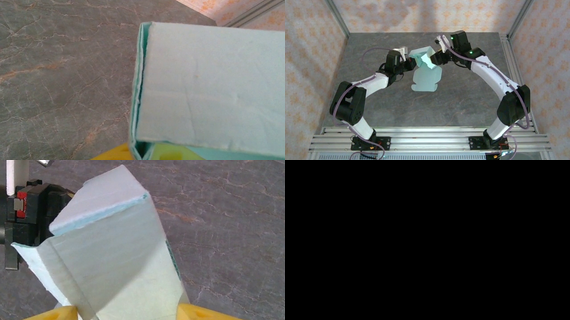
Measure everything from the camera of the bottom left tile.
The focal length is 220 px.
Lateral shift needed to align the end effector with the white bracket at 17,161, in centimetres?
Left by 8.8 cm
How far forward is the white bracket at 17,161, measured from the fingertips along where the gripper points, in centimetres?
11.5 cm
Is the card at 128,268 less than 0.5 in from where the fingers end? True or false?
False
